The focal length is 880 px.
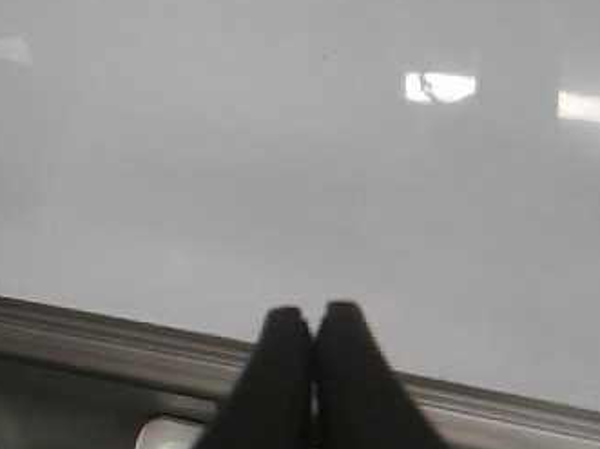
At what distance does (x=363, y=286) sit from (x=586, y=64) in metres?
0.09

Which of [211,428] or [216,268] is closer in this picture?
[211,428]

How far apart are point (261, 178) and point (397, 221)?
43 mm

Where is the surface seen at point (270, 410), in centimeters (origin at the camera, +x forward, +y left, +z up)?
(8.9, 0.3, -1.8)

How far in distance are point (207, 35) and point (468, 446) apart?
0.14 m

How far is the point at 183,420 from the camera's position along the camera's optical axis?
42.6cm

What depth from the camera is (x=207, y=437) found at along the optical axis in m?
0.09

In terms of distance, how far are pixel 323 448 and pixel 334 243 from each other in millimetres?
179

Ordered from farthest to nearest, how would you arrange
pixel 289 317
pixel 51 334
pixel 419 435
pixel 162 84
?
1. pixel 51 334
2. pixel 162 84
3. pixel 289 317
4. pixel 419 435

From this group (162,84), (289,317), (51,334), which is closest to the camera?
(289,317)

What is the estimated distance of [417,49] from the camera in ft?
0.82

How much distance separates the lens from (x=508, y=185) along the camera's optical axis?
0.833ft

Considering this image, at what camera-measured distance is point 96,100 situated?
278 millimetres

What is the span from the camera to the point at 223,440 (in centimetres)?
8.4

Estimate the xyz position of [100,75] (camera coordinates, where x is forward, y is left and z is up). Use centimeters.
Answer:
(27.6, 6.2, 4.7)

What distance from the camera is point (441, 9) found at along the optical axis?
0.812ft

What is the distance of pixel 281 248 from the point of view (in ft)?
0.90

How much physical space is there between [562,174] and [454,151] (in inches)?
1.22

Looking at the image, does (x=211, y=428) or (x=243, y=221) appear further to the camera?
(x=243, y=221)

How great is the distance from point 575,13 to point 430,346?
4.16 inches

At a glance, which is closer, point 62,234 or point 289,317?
point 289,317

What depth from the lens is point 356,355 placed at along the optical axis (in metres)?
0.10

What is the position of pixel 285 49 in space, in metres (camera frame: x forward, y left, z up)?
(0.260, 0.004, 0.052)
